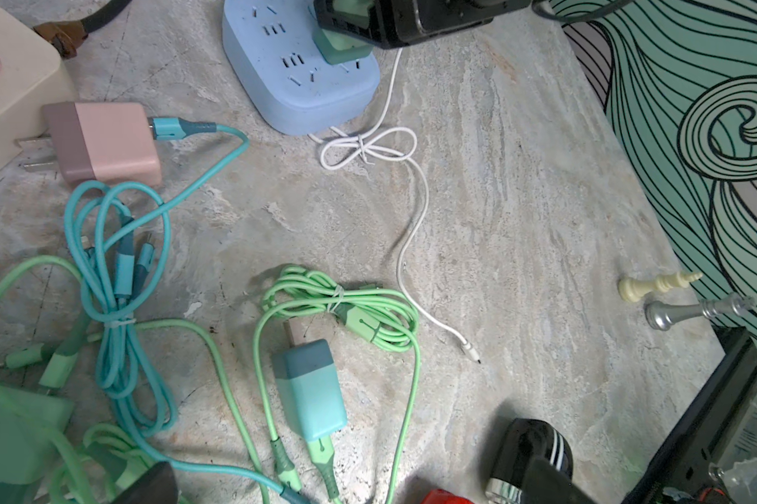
To line up with the gripper, the teal adapter at (311, 393) should be shifted sideways, as seen in the image, to the right.
To be horizontally centred in the photo, the pink adapter at (105, 141) would need to move right.
The way the teal adapter at (311, 393) must go, vertically in the frame, to land at the pink adapter at (105, 141) is up.
